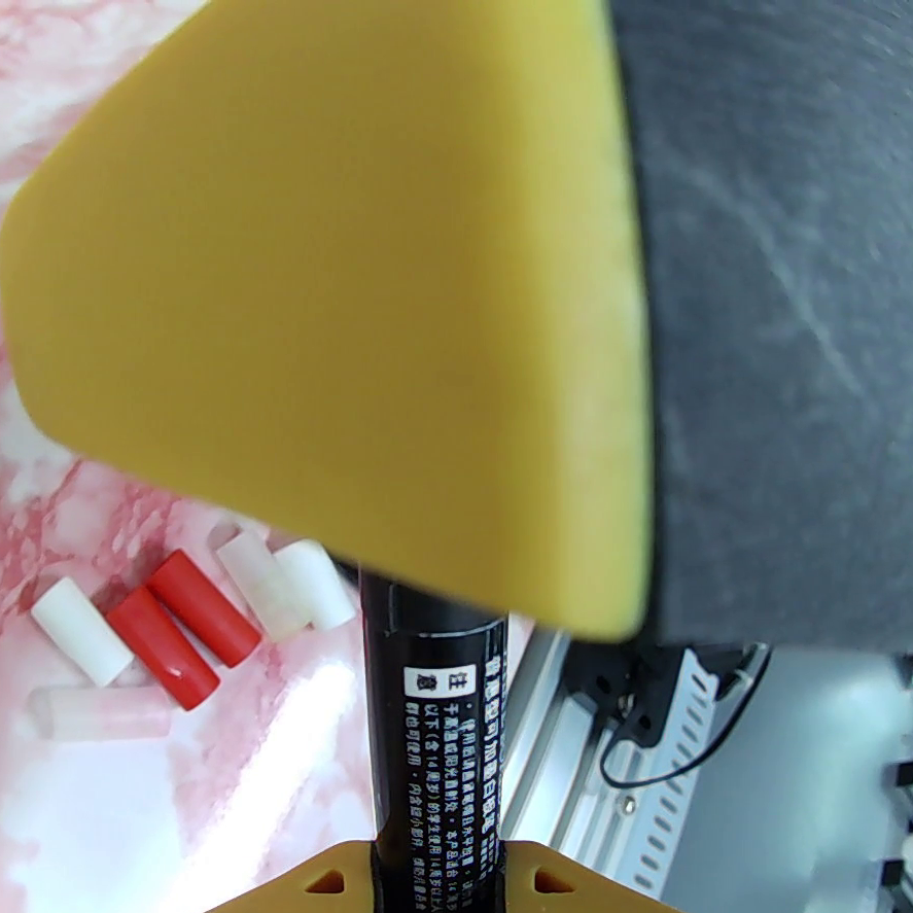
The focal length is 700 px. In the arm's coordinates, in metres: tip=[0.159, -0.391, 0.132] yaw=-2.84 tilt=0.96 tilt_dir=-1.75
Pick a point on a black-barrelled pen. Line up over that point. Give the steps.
Black-barrelled pen: pixel (435, 720)
Spot straight below the gripper: (170, 798)
Error right in the picture ≈ -0.015 m (measured in the arm's xy plane; from this camera angle, the point appears right of the landing spot)
Error up in the picture ≈ 0.017 m
Picture right, in the arm's axes = (cos(yaw), sin(yaw)) = (cos(-2.84), sin(-2.84)) = (-0.955, -0.297)
Picture up, in the arm's axes = (-sin(yaw), cos(yaw)) = (0.297, -0.955)
Move = error right · picture right + error up · picture up = -0.015 · (-0.955, -0.297) + 0.017 · (0.297, -0.955) = (0.019, -0.012) m
Goal = tip + move = (0.159, -0.391) + (0.019, -0.012) = (0.178, -0.403) m
Length of the move = √(0.019² + (-0.012)²) = 0.022 m
Lined up to begin with (within 0.02 m)? 0.022 ≥ 0.02, so no
